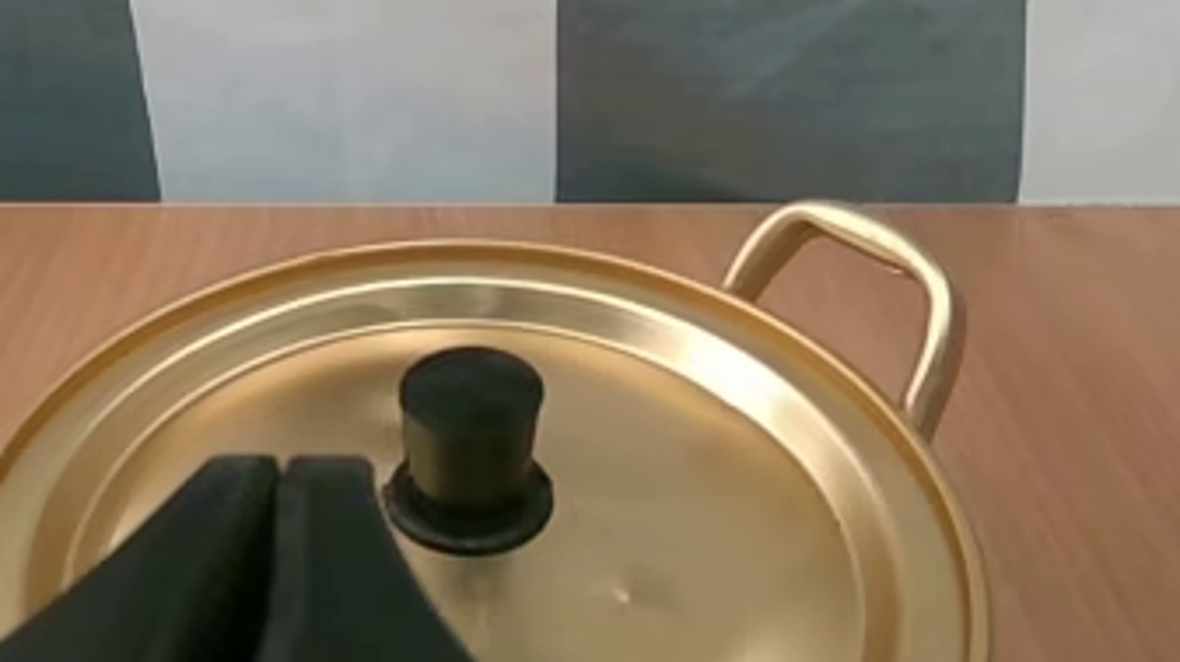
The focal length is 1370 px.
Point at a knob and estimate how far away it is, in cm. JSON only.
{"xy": [470, 443], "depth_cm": 22.0}
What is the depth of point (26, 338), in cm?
40.1
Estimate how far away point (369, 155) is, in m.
0.50
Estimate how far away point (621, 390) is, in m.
0.27
